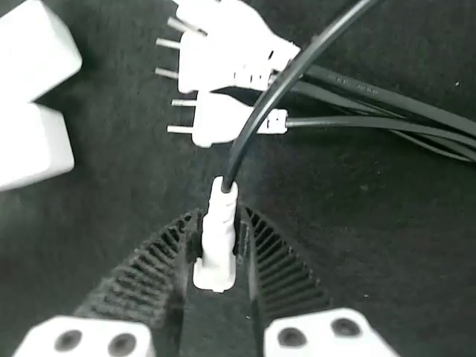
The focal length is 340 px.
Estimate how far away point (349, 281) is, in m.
0.162
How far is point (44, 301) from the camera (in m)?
0.186
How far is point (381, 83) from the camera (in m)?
0.145
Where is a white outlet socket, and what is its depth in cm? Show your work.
Position in the image: (30, 145)
Opposite edges: (37, 105), (37, 181)
Size in the image = 181 − 105 = 76 px
Actual size ≈ 3.4 cm
Depth = focal length × actual size / size in the image = 340 × 3.4 / 76 = 15.2 cm
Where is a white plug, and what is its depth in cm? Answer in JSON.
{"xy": [216, 248], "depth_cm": 12.4}
